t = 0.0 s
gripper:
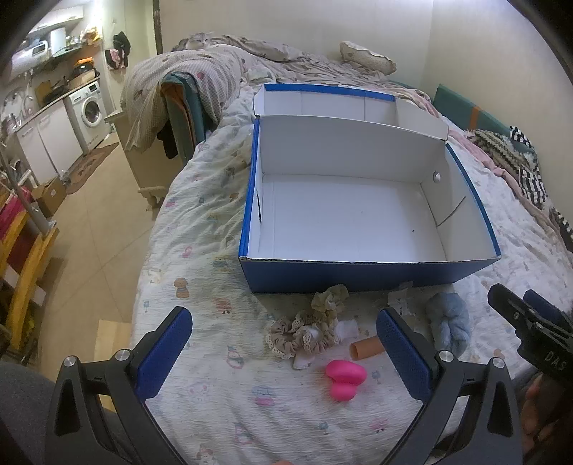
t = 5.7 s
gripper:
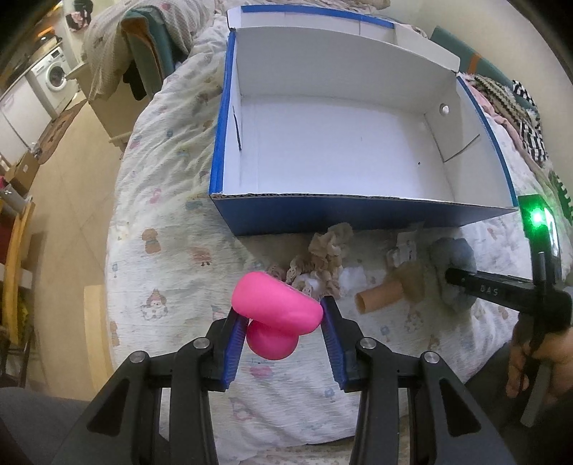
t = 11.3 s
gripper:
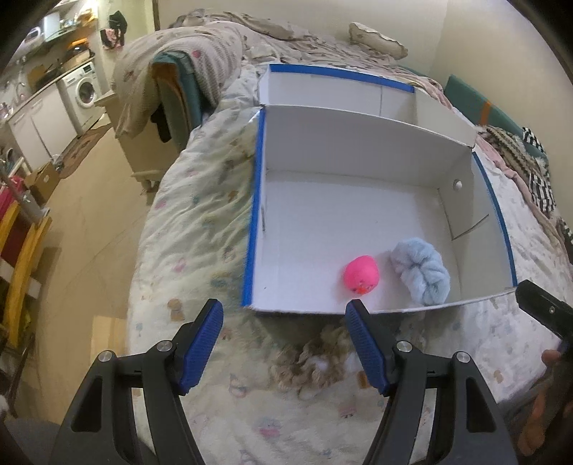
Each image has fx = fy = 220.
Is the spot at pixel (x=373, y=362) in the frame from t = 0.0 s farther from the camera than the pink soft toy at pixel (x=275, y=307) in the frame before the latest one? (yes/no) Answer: yes
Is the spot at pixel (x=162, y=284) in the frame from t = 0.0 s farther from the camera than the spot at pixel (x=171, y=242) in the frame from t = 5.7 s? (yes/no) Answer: yes
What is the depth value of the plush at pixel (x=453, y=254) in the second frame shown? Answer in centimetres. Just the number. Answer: 20.6
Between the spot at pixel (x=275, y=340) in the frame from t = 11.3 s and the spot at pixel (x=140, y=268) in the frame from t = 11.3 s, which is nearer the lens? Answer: spot at pixel (x=275, y=340) in the frame from t = 11.3 s
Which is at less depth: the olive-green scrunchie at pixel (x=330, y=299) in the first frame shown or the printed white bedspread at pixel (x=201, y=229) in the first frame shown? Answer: olive-green scrunchie
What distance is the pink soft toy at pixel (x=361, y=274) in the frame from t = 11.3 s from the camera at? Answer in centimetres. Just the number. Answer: 24.2
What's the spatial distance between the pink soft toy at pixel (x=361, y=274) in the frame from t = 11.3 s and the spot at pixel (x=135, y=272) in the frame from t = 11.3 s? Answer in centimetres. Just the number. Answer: 31.4
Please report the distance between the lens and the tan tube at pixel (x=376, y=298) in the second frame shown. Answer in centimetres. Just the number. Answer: 20.9
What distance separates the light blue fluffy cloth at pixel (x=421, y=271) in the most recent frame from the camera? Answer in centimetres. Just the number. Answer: 23.6
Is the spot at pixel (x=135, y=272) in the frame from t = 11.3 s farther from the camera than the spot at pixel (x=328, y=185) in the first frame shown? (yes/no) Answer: no
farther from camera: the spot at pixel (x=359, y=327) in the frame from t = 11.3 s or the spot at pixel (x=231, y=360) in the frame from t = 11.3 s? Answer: spot at pixel (x=231, y=360) in the frame from t = 11.3 s
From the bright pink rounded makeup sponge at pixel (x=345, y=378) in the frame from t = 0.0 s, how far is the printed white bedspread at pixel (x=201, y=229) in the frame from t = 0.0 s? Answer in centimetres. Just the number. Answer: 29.2
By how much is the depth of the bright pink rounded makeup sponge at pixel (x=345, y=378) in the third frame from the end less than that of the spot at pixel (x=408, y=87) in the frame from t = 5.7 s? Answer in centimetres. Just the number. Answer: 5.5
